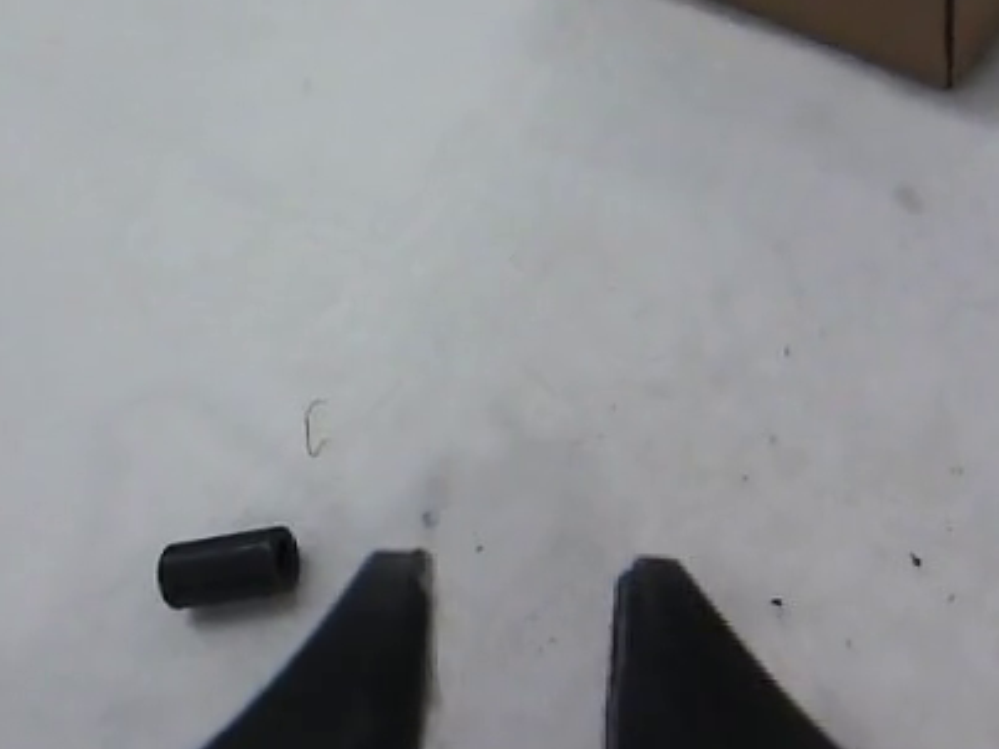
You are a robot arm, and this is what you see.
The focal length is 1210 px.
With the gripper opened to 8 millimetres, will the loose sleeve located at (228, 567) fit between the fingers? -> no
What depth does the camera see the loose sleeve located at (228, 567) at? -> around 325 millimetres
Work out how long the loose sleeve located at (228, 567) is. -> around 38 millimetres
